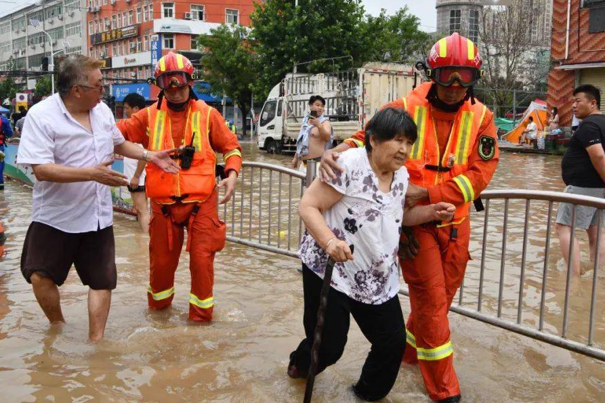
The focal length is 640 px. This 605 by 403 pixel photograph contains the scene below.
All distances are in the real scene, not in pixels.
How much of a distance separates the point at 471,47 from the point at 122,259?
4785 millimetres

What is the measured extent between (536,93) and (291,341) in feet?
117

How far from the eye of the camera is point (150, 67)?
5474cm

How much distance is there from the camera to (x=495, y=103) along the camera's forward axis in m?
32.7

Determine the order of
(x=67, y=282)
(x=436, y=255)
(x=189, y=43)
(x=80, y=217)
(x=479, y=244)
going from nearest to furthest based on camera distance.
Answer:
(x=436, y=255)
(x=80, y=217)
(x=67, y=282)
(x=479, y=244)
(x=189, y=43)

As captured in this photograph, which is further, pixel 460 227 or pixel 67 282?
pixel 67 282

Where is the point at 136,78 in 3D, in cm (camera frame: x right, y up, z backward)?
(-1436, 1062, -5590)

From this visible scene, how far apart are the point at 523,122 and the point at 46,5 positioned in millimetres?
61953

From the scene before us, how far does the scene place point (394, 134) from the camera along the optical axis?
3116 millimetres

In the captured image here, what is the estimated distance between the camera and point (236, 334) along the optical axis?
4642 mm

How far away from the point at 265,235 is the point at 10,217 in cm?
415

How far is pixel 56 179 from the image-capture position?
383 centimetres

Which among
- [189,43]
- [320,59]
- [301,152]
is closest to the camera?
[301,152]

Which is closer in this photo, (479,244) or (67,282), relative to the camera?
(67,282)

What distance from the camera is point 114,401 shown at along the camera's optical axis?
353 centimetres

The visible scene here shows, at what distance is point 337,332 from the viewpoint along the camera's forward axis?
327 centimetres

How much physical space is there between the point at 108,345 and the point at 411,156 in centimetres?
240

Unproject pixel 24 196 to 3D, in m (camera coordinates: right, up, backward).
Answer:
(-5.06, 0.10, -11.83)

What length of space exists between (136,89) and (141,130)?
176 ft

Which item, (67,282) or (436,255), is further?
(67,282)

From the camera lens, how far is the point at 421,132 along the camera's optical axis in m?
3.52

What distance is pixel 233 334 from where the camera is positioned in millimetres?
4623

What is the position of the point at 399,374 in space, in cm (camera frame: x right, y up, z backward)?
(60, -107, -394)
